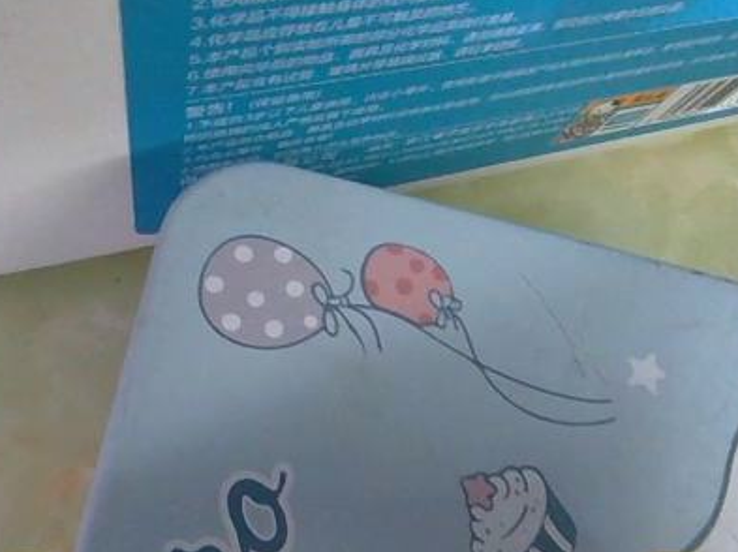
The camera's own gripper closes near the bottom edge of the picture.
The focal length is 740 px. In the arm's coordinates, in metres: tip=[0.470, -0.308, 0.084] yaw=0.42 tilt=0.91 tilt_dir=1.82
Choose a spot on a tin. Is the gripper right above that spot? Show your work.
Tin: at (353, 430)
Spot straight below the gripper: (342, 547)
Gap right in the image ~ 0.000 m
Gap up in the image ~ 0.014 m
Image right, in the arm's axes = (cos(yaw), sin(yaw)) = (cos(0.42), sin(0.42)) = (0.913, 0.408)
Image up, in the arm's axes = (-sin(yaw), cos(yaw)) = (-0.408, 0.913)
Move = gap right * image right + gap up * image up = 0.000 * (0.913, 0.408) + 0.014 * (-0.408, 0.913) = (-0.006, 0.013) m
Target = tip + move = (0.470, -0.308) + (-0.006, 0.013) = (0.464, -0.295) m
Length of the move = sqrt((-0.006)**2 + 0.013**2) = 0.014 m
Lined up (within 0.02 m)? 0.014 < 0.02, so yes
